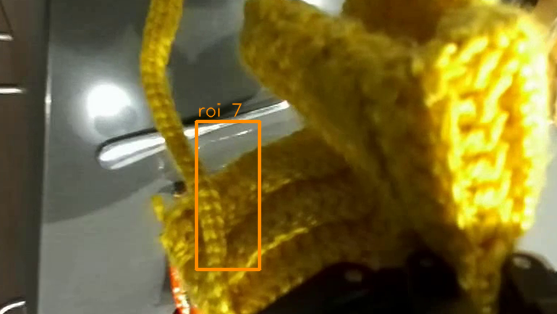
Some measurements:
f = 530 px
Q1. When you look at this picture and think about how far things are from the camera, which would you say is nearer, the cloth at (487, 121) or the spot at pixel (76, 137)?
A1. The cloth at (487, 121)

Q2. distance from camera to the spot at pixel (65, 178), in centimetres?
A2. 32.6 centimetres

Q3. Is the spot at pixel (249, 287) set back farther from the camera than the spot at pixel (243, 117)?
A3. No

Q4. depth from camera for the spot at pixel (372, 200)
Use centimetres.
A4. 15.3 centimetres

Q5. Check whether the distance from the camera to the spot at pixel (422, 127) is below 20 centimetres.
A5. Yes

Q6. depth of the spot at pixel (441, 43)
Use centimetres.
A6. 11.8 centimetres

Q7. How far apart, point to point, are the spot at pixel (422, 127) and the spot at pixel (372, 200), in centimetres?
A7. 4.0 centimetres

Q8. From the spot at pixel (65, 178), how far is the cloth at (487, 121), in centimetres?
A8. 26.9 centimetres

